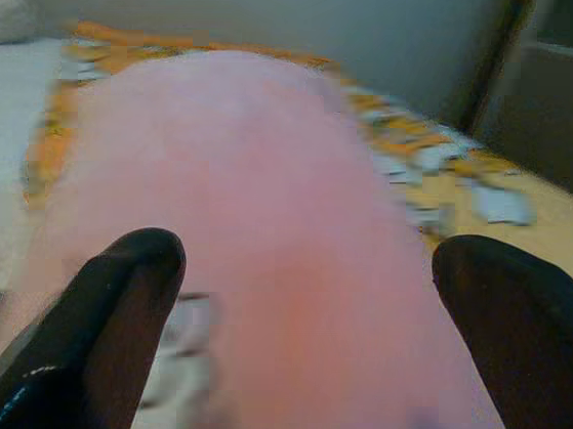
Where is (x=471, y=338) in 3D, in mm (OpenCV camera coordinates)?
(40, 27, 90)

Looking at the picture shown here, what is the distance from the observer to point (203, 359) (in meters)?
0.156

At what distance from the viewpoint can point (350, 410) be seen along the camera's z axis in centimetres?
15.3

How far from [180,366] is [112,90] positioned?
23.4cm

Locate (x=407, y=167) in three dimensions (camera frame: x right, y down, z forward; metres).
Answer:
(0.192, -0.075, 0.661)

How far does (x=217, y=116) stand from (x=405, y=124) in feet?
2.324

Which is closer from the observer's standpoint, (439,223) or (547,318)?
(547,318)

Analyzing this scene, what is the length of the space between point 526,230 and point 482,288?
0.531 metres

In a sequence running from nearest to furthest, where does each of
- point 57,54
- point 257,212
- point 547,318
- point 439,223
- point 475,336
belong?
point 547,318, point 475,336, point 257,212, point 439,223, point 57,54

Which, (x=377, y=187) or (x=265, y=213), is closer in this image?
(x=265, y=213)

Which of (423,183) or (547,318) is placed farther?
(423,183)

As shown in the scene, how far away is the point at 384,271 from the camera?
19.4cm

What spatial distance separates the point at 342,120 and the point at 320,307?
0.549 feet

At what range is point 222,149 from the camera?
0.227m

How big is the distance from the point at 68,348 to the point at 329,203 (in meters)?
0.167

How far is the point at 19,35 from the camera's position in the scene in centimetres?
94.3

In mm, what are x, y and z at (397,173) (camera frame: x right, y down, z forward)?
(169, -62, 636)

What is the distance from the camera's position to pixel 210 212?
0.640ft

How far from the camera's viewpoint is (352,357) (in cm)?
16.3

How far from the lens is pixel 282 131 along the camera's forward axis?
0.250 m

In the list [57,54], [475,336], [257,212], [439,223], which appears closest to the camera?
[475,336]

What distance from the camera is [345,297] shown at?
178 millimetres

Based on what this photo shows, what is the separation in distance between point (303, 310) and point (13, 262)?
29.6 cm
